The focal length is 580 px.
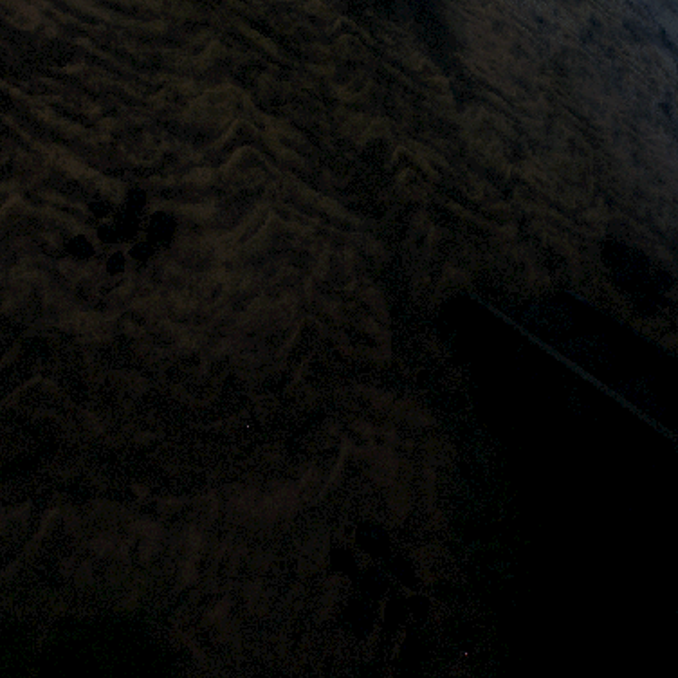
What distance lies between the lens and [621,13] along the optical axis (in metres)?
9.79

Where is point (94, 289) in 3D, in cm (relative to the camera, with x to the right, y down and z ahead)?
(-114, -23, 258)

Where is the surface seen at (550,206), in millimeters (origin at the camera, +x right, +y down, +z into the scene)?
(1933, -1237, 5481)

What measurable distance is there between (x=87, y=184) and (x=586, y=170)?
5.29 meters

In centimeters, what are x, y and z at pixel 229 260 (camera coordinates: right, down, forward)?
(-60, -43, 307)

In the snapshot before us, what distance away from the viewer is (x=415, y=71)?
17.0 ft

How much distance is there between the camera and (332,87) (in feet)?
14.2

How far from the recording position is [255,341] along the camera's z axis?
298 cm

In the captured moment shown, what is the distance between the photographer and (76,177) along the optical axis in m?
2.74

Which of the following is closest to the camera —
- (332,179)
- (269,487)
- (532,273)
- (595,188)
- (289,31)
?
(269,487)

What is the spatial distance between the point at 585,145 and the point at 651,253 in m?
1.38

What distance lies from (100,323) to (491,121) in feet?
14.6

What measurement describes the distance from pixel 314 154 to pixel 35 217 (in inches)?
75.8

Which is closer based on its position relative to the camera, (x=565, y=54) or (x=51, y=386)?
(x=51, y=386)

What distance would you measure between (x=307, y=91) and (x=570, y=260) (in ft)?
8.92

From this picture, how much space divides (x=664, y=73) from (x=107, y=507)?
35.3 ft

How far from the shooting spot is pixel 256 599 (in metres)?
2.41

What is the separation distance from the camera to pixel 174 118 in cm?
331

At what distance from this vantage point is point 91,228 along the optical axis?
106 inches

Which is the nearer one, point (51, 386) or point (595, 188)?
point (51, 386)

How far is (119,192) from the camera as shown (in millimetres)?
2855

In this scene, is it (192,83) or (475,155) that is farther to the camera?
(475,155)

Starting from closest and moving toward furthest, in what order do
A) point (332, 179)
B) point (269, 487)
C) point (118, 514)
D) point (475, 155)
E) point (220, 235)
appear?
point (118, 514) < point (269, 487) < point (220, 235) < point (332, 179) < point (475, 155)
